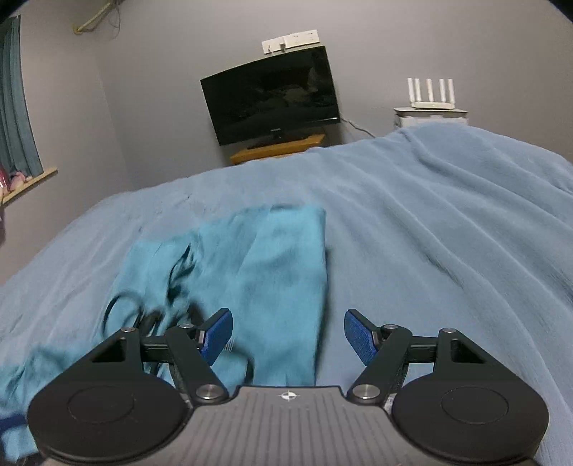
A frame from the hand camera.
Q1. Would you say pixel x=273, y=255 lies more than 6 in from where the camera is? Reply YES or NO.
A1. YES.

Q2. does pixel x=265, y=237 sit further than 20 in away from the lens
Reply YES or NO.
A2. NO.

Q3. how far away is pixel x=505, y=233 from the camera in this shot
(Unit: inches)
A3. 8.4

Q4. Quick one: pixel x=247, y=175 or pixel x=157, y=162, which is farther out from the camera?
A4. pixel x=157, y=162

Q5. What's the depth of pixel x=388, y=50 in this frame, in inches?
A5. 47.7

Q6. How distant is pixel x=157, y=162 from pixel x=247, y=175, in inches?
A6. 73.1

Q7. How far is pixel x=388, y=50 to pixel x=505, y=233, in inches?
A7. 62.7

